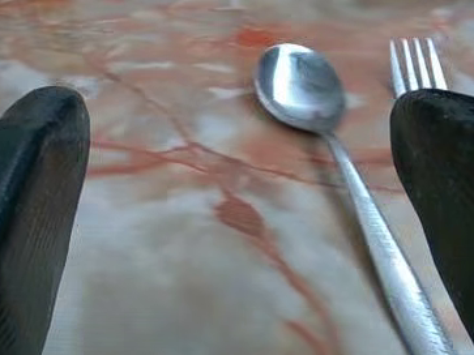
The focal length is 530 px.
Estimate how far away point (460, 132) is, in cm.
7.9
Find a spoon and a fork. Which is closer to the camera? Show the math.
Spoon: pixel (298, 84), depth ≈ 21.8 cm
Fork: pixel (431, 77), depth ≈ 24.3 cm
Comparison: 21.8 < 24.3
Answer: spoon
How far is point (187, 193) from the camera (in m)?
0.188
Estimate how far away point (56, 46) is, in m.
0.310
